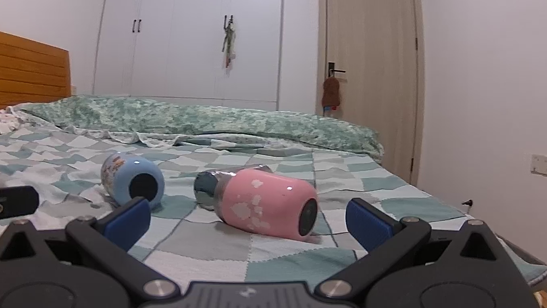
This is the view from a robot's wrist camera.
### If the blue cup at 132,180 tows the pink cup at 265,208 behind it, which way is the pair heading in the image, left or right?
left

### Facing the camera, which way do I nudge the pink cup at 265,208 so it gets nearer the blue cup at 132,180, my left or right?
right

